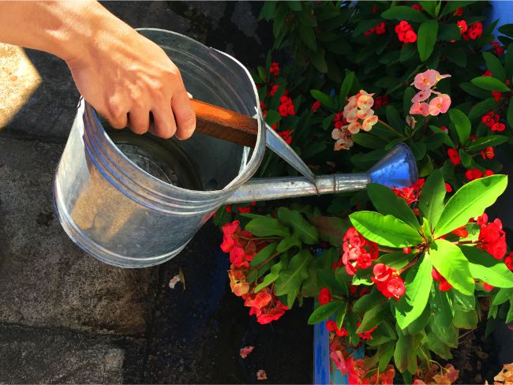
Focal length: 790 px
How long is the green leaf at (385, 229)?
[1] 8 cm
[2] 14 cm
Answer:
[1]
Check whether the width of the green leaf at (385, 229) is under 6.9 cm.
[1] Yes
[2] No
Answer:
[1]
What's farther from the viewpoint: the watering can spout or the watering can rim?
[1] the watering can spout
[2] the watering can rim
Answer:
[1]
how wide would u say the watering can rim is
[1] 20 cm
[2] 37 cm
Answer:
[1]
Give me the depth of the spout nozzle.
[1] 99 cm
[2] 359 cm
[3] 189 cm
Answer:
[1]
